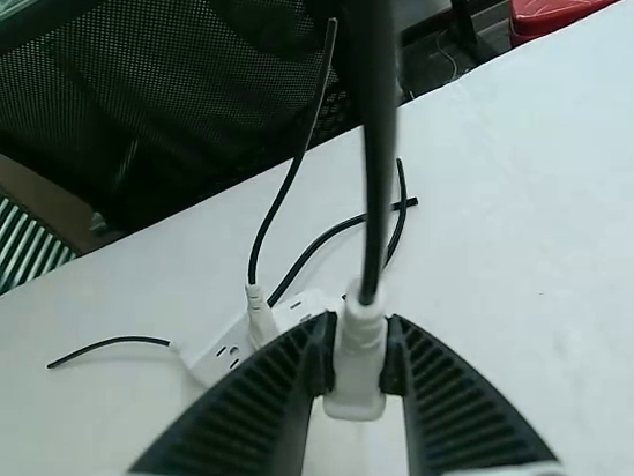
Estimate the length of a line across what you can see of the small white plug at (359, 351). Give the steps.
Physical span ≈ 1.1 cm
Edge pixels: (335, 347), (383, 356)
Span in the image = √((383 - 335)² + (356 - 347)²) = 49 px
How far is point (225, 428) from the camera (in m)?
0.09
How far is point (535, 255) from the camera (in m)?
0.28
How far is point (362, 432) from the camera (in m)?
0.25
